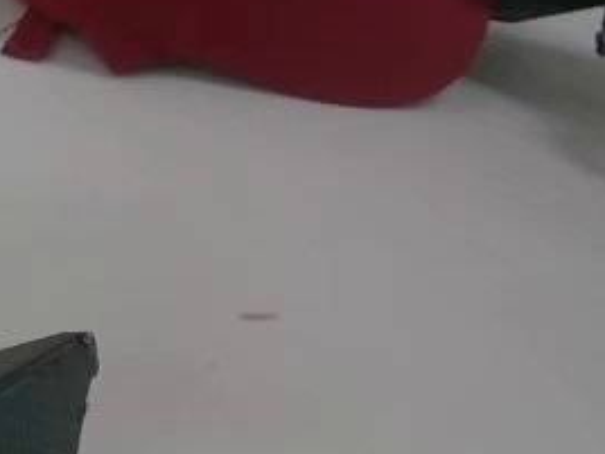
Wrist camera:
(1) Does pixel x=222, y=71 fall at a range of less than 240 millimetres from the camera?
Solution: no
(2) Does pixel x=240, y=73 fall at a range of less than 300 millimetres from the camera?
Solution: no
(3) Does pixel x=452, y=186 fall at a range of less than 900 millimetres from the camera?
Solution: yes
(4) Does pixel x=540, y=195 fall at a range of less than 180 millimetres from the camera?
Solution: no
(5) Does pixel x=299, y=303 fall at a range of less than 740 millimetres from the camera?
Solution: yes
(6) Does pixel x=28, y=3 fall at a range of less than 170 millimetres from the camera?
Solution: no
